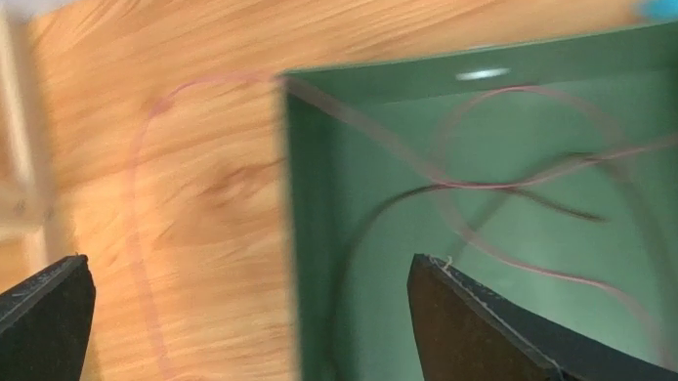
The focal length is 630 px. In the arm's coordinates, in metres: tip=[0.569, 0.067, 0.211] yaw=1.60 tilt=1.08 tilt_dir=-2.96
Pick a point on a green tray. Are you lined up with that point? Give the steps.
Green tray: pixel (651, 69)
Spot straight below the gripper: (354, 290)
Error right in the image ≈ 0.145 m
Error up in the image ≈ 0.101 m
Image right, in the arm's axes = (cos(yaw), sin(yaw)) = (cos(1.60), sin(1.60)) = (-0.029, 1.000)
Image up, in the arm's axes = (-sin(yaw), cos(yaw)) = (-1.000, -0.029)
Move = error right × image right + error up × image up = 0.145 × (-0.029, 1.000) + 0.101 × (-1.000, -0.029) = (-0.105, 0.142) m
Goal = tip + move = (0.569, 0.067) + (-0.105, 0.142) = (0.464, 0.209) m
Length of the move = √((-0.105)² + 0.142²) = 0.177 m
Lined up (within 0.02 m)? 0.177 ≥ 0.02, so no
